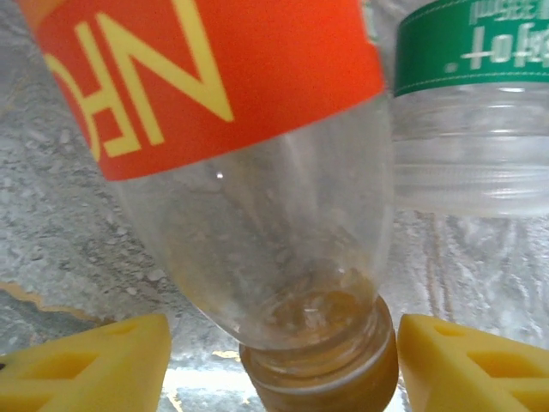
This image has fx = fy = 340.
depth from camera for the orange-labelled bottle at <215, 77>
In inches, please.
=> 1.6 in
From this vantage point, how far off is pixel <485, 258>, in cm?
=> 13.0 cm
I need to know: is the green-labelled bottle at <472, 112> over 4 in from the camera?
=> nope
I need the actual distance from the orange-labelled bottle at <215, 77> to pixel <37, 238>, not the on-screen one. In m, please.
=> 0.080 m
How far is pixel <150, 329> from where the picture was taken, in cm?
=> 8.1 cm
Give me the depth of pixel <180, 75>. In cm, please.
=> 4.2 cm
